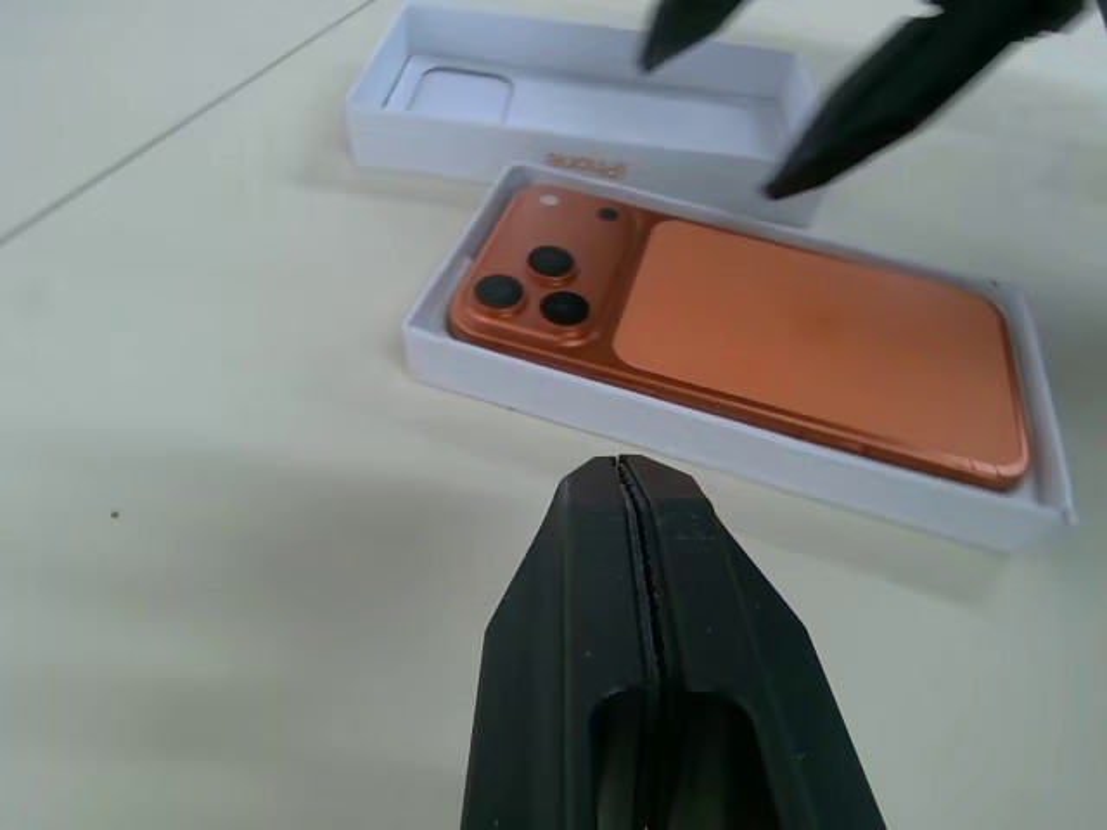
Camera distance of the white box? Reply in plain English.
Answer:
The distance between the lens and the white box is 0.185 metres.
